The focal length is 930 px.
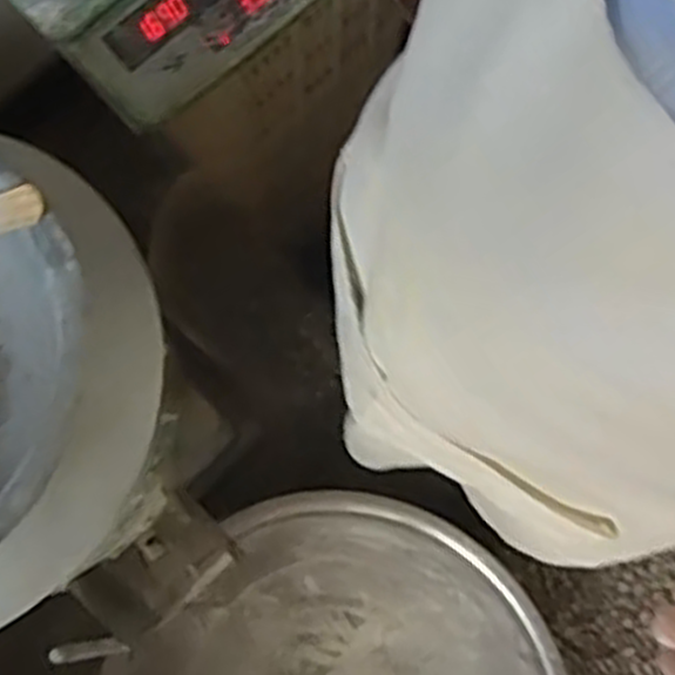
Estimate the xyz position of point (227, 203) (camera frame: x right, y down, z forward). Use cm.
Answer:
(-15.2, -18.5, 126.0)

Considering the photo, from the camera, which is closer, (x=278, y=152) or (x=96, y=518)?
(x=96, y=518)

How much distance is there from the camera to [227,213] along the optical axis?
1.270 m

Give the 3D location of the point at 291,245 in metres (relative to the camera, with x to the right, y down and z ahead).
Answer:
(-0.067, -0.135, 1.342)

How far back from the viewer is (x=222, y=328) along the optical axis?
131.4cm

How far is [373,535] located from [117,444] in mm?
719

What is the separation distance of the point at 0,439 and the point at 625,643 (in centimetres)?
99.0

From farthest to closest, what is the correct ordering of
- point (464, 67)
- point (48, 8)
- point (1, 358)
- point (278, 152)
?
point (278, 152) → point (48, 8) → point (1, 358) → point (464, 67)

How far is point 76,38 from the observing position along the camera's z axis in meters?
0.723

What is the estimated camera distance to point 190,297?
1284 millimetres

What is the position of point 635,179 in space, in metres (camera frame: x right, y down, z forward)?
(0.075, -0.041, 0.234)

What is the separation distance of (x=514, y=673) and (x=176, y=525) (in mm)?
523

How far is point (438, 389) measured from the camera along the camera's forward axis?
18.39 inches

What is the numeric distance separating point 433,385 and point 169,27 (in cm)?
44.8

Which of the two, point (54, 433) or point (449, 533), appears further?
point (449, 533)

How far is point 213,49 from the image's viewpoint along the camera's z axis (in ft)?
2.550

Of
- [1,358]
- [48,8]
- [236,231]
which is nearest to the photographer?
[1,358]

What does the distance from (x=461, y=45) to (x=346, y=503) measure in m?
0.909

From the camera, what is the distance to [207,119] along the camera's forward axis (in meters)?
1.021

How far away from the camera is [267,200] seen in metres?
1.256

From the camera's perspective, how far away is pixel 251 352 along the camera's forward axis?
1.339 m

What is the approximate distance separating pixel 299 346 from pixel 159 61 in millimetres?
660

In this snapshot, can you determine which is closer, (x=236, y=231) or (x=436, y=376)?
(x=436, y=376)
